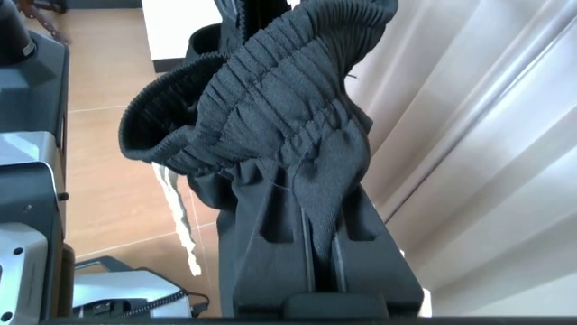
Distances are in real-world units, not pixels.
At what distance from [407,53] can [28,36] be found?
38.12 inches

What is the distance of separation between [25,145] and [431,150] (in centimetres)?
102.9

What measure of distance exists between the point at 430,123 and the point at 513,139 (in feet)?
0.82

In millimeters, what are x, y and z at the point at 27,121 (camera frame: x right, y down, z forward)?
(-341, -55, 376)

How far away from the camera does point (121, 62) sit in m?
1.75

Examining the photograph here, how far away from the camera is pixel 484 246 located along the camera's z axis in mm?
912

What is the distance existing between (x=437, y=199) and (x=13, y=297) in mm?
1103

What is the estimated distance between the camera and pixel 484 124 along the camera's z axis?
0.79 m

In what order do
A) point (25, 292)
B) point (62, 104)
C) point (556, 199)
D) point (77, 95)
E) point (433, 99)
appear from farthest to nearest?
1. point (77, 95)
2. point (433, 99)
3. point (556, 199)
4. point (62, 104)
5. point (25, 292)

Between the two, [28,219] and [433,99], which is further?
[433,99]

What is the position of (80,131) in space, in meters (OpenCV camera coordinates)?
(-1.002, -0.156, 1.396)

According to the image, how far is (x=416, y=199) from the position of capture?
1116 millimetres

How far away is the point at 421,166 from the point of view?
1038mm

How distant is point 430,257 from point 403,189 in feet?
0.96

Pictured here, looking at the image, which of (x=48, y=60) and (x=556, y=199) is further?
(x=556, y=199)

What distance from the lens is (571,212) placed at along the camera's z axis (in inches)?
26.13

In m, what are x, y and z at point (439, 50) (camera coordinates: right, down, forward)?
(0.451, -0.333, 0.842)

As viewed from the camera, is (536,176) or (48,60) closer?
(48,60)

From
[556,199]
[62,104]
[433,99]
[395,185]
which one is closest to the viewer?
[62,104]

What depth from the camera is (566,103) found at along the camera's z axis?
608 mm

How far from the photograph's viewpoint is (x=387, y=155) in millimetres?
1191

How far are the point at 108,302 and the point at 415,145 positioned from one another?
1.09m

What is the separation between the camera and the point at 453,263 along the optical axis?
104.7cm
